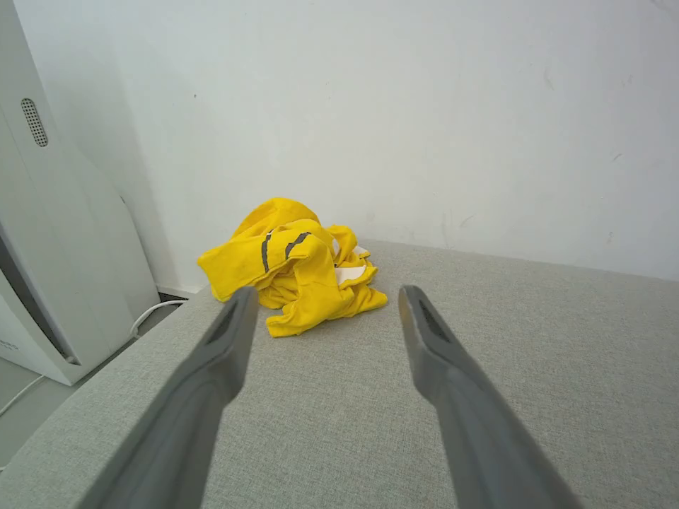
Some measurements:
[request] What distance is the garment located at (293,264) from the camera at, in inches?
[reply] 13.7 in
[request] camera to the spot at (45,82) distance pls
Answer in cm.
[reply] 87.4 cm
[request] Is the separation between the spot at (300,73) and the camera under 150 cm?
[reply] yep
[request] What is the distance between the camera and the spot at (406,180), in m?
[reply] 0.660 m
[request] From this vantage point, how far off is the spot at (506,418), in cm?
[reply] 6.3 cm
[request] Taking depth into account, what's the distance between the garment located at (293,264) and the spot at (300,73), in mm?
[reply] 449 mm
